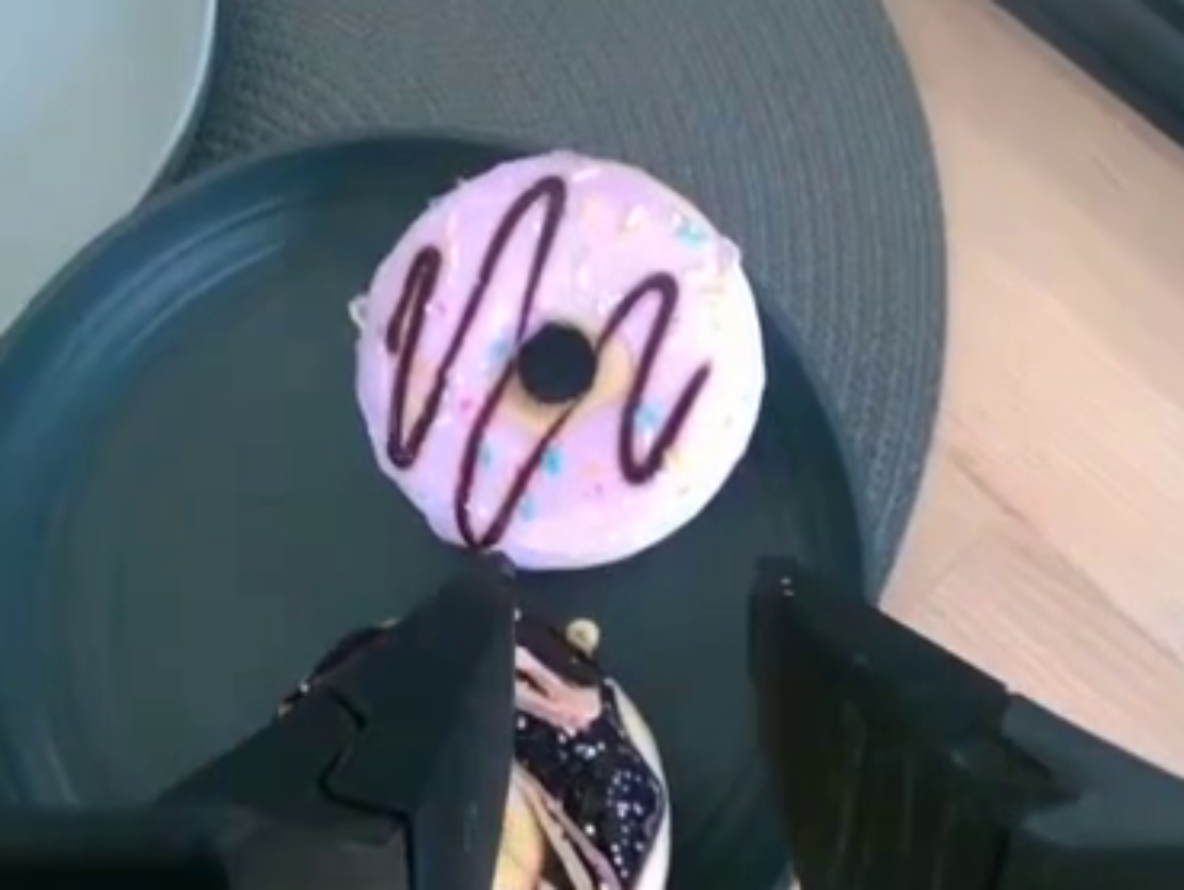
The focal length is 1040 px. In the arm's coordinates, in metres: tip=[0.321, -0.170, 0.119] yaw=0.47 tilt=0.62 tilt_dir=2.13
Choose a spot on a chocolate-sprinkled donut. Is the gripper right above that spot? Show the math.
Chocolate-sprinkled donut: at (574, 808)
Spot straight below the gripper: (621, 681)
Gap right in the picture ≈ -0.010 m
Gap up in the picture ≈ -0.023 m
Picture right, in the arm's axes = (cos(yaw), sin(yaw)) = (cos(0.47), sin(0.47)) = (0.892, 0.453)
Picture up, in the arm's axes = (-sin(yaw), cos(yaw)) = (-0.453, 0.892)
Move = gap right × picture right + gap up × picture up = -0.010 × (0.892, 0.453) + (-0.023) × (-0.453, 0.892) = (0.001, -0.025) m
Target = tip + move = (0.321, -0.170) + (0.001, -0.025) = (0.322, -0.195) m
Distance to move = √(0.001² + (-0.025)²) = 0.025 m
Lined up (within 0.02 m)? 0.025 ≥ 0.02, so no
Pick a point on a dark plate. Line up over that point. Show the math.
Dark plate: at (126, 571)
Spot straight below the gripper: (621, 681)
Gap right in the picture ≈ -0.110 m
Gap up in the picture ≈ 0.024 m
Picture right, in the arm's axes = (cos(yaw), sin(yaw)) = (cos(0.47), sin(0.47)) = (0.892, 0.453)
Picture up, in the arm's axes = (-sin(yaw), cos(yaw)) = (-0.453, 0.892)
Move = gap right × picture right + gap up × picture up = -0.110 × (0.892, 0.453) + 0.024 × (-0.453, 0.892) = (-0.109, -0.028) m
Target = tip + move = (0.321, -0.170) + (-0.109, -0.028) = (0.212, -0.198) m
Distance to move = √((-0.109)² + (-0.028)²) = 0.113 m
Lined up already (within 0.02 m)? 0.113 ≥ 0.02, so no
